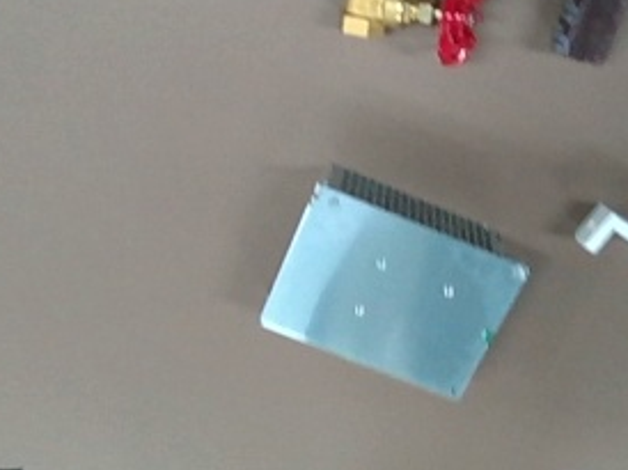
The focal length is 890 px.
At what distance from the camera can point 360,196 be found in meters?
0.501

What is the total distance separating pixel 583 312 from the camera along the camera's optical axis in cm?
54.9

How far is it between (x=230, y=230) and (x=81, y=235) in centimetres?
9.5

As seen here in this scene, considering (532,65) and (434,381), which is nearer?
(532,65)

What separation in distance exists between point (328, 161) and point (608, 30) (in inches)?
6.83

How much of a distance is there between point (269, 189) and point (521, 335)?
18.4 centimetres

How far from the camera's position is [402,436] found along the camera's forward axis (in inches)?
23.67

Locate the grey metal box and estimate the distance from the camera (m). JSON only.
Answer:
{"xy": [399, 287], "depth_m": 0.512}

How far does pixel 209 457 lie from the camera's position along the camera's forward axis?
62.5 centimetres

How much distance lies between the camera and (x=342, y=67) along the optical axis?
0.501 meters

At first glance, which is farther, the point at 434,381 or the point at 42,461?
the point at 42,461

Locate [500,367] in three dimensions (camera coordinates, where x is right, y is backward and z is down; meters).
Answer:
(0.120, -0.572, 0.085)

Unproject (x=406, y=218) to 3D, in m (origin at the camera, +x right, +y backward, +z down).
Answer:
(0.052, -0.495, -0.009)

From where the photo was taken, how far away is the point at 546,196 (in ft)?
1.707

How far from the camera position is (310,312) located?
526 millimetres

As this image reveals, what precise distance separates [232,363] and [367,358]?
102 millimetres

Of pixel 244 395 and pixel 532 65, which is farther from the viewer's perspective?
pixel 244 395

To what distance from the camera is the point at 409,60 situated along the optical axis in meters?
0.495
